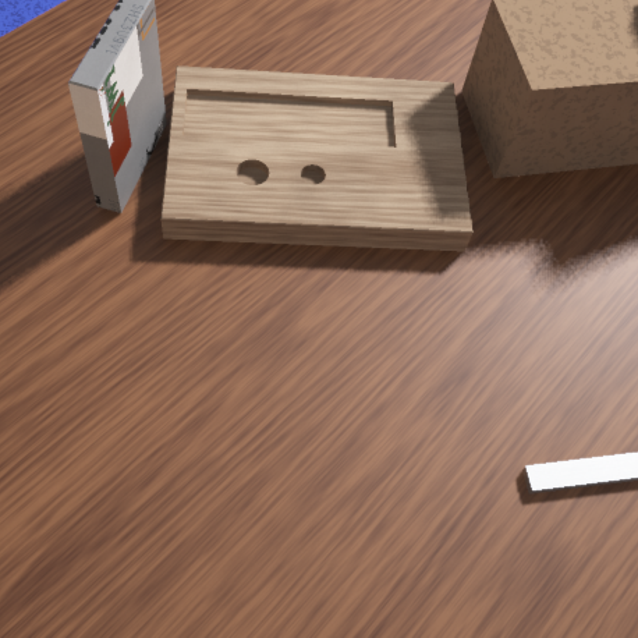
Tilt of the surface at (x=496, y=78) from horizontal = 90 deg
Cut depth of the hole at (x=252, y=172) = 0.006 metres
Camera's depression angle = 61 deg
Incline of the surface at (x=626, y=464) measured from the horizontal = 0 deg
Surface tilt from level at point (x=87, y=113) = 90 deg
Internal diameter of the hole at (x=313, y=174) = 0.013 metres
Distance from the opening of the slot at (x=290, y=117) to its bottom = 0.004 metres
